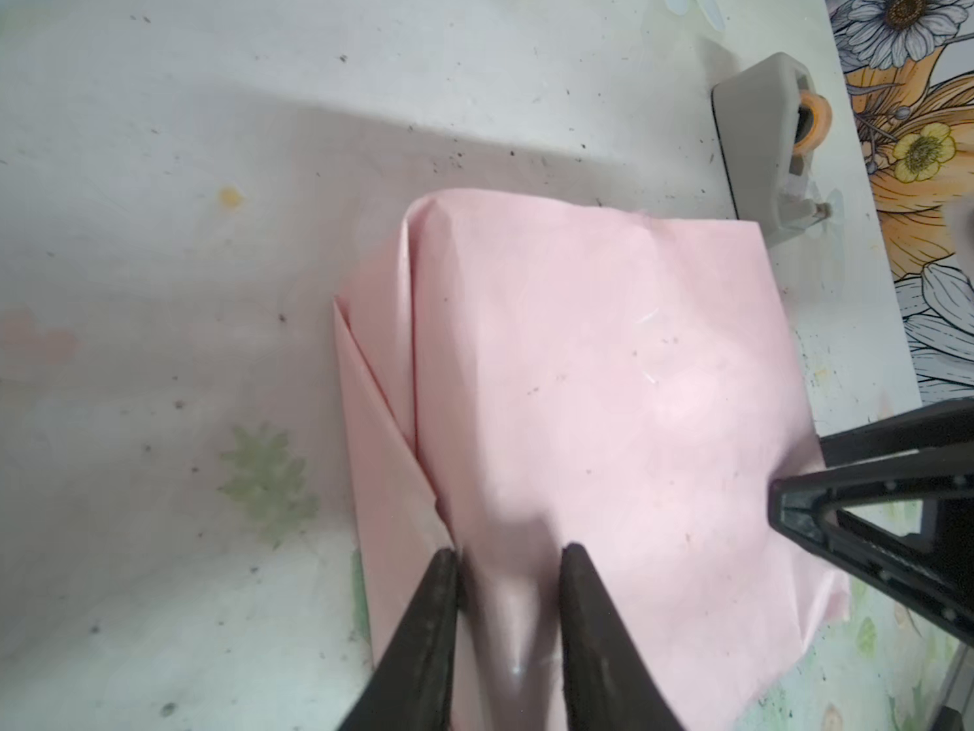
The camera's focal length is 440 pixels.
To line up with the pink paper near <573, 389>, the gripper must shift right.
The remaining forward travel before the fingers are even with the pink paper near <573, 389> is 3 centimeters.
